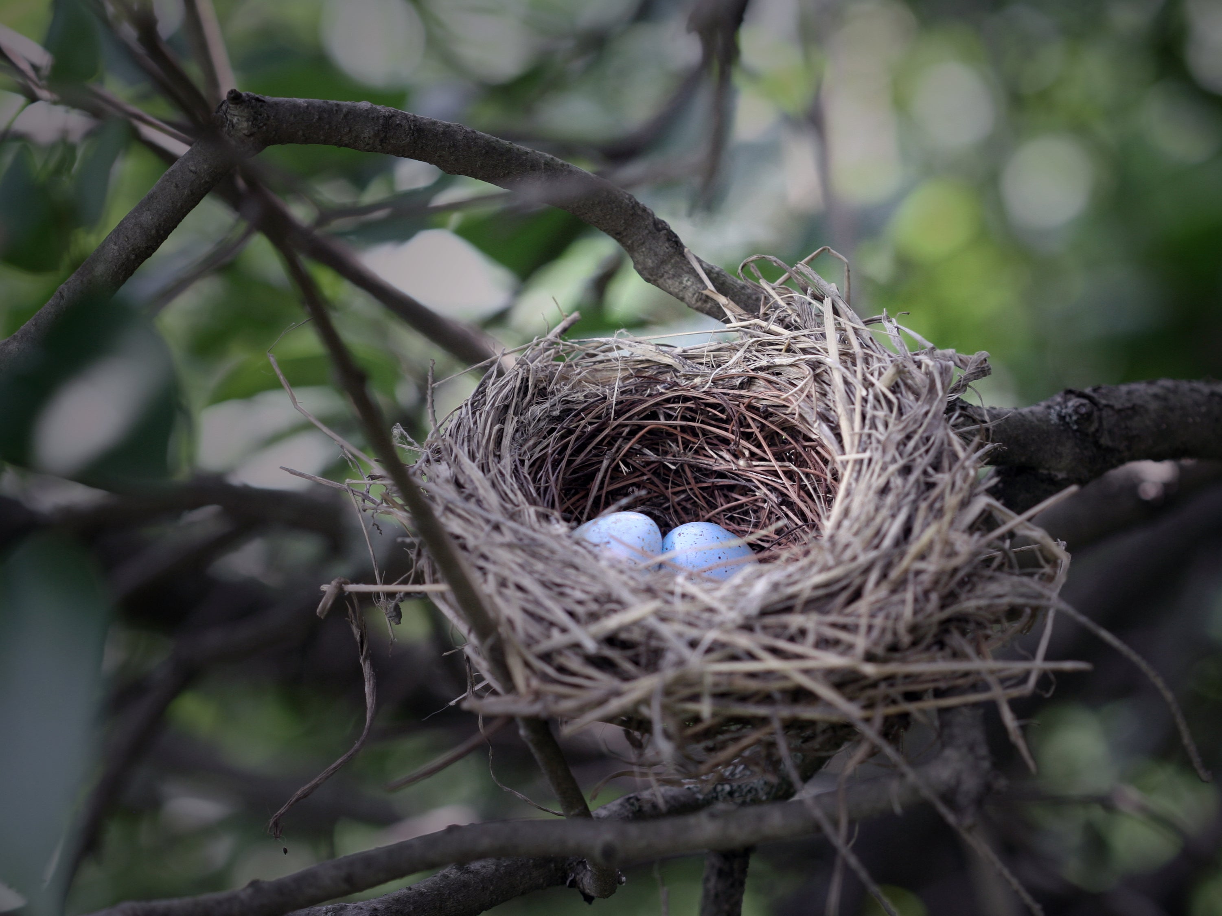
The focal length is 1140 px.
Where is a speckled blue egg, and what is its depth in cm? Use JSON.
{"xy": [706, 550], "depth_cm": 30.5}
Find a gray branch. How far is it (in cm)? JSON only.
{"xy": [489, 169], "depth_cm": 28.0}
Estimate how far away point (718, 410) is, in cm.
35.0
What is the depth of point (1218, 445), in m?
0.38
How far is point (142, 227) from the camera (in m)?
0.24
